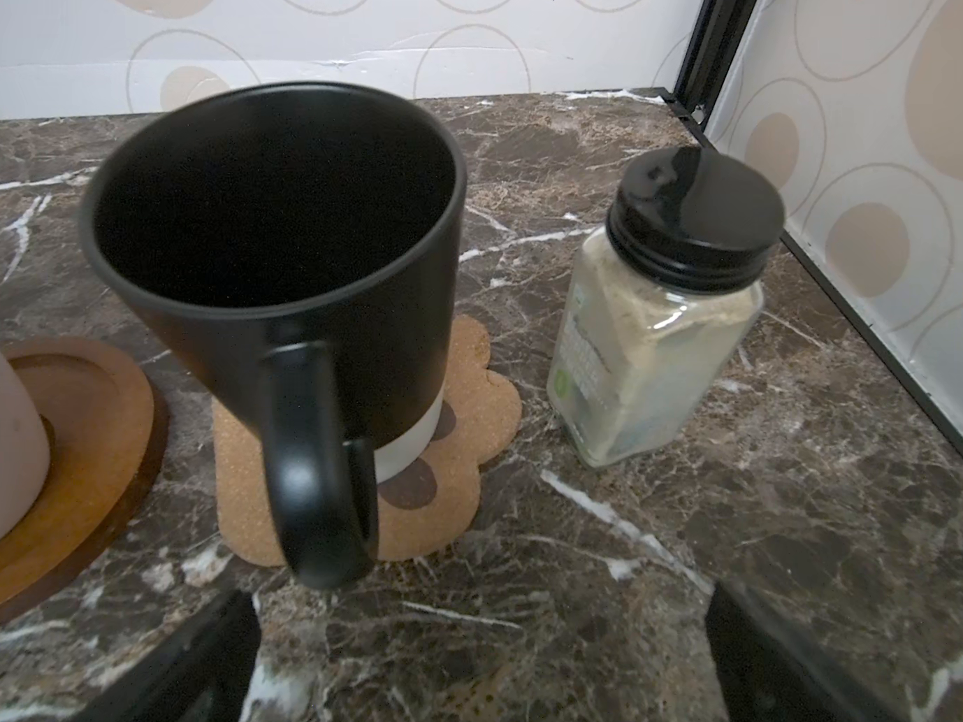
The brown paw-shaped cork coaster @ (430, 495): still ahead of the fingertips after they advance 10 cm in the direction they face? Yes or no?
no
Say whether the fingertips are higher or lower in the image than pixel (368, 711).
higher
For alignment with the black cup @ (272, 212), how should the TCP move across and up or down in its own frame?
left by 6.7 cm, up by 5.4 cm
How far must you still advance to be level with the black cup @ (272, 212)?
9.3 cm
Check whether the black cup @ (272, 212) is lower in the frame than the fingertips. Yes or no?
no
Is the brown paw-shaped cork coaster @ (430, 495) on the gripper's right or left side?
left
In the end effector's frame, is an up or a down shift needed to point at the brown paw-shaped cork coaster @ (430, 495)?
down
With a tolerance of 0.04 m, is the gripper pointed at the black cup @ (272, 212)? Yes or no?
no
